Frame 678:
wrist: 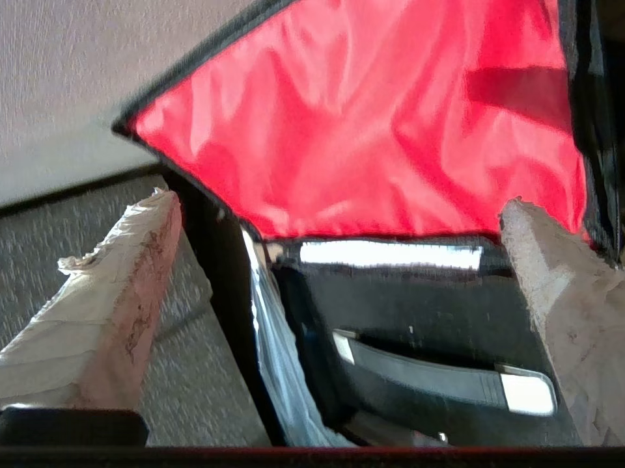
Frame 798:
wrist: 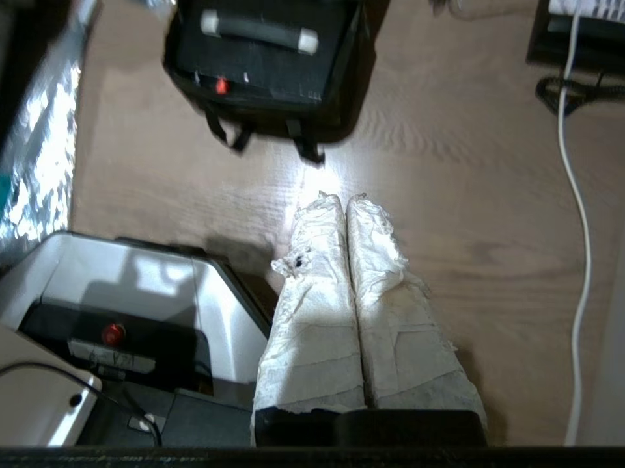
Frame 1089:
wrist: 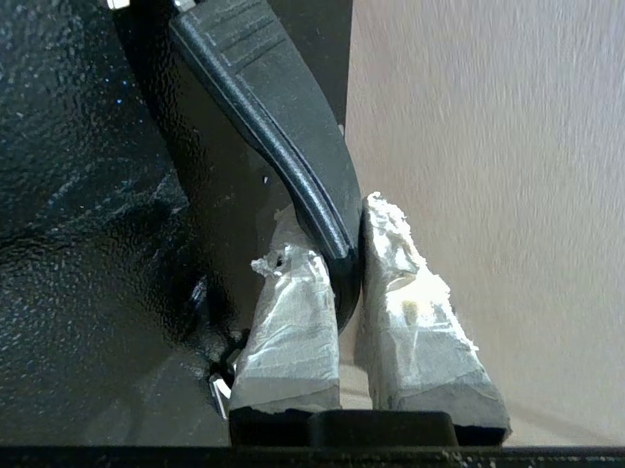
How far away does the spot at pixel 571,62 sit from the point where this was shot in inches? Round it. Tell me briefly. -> About 8 inches.
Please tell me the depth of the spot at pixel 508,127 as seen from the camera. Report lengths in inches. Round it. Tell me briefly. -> 10 inches.
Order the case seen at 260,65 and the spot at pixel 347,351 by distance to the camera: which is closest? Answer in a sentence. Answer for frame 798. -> The spot at pixel 347,351 is in front.
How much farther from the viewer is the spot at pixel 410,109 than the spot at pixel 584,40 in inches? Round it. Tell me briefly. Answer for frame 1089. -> 3 inches more distance.
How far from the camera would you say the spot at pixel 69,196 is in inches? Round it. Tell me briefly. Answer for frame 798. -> 34 inches, roughly.
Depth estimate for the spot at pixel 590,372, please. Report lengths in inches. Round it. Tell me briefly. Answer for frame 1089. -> About 13 inches from the camera.
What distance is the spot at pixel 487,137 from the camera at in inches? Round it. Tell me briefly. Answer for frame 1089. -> Close to 10 inches.
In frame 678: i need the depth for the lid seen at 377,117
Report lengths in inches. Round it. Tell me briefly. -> Roughly 10 inches from the viewpoint.
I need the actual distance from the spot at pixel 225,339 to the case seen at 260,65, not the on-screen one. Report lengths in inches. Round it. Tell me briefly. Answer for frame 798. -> About 17 inches apart.
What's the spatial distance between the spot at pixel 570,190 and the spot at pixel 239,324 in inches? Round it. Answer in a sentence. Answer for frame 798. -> My estimate is 25 inches.
